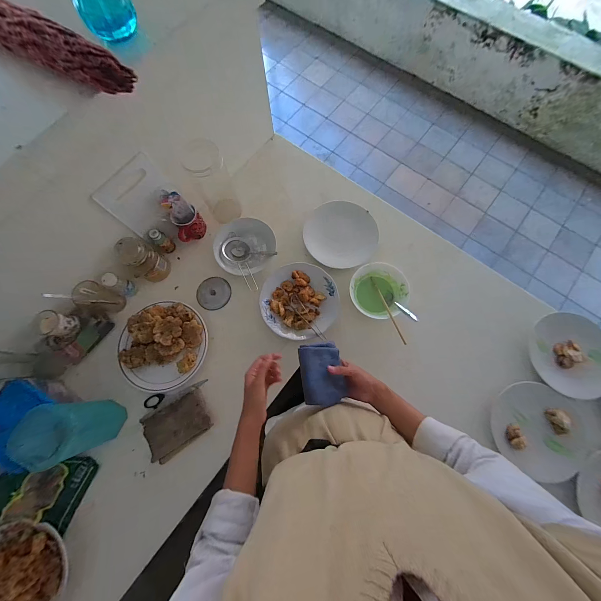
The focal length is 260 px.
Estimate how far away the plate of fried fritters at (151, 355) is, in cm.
63.1
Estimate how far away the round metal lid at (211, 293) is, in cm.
69.4
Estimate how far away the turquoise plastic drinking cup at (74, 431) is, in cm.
53.9
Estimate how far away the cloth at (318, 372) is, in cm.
50.5
